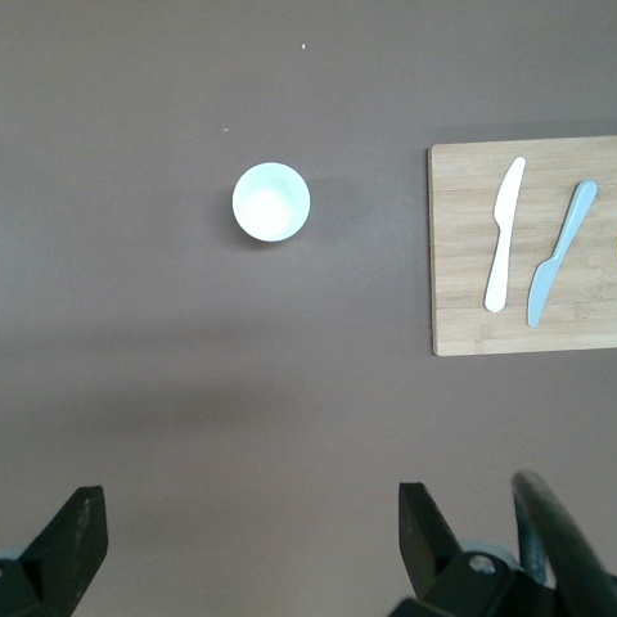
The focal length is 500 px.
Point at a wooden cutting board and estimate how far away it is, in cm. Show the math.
Location: (603, 305)
Edges: (558, 139), (567, 349)
Size in the image = sqrt((567 - 558)^2 + (349 - 139)^2) = 210 px
True size: about 23.6 cm
Depth = focal length * true size / size in the image = 500 * 23.6 / 210 = 56.2 cm
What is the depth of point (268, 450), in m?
0.593
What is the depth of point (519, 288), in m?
0.562
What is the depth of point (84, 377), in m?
0.587
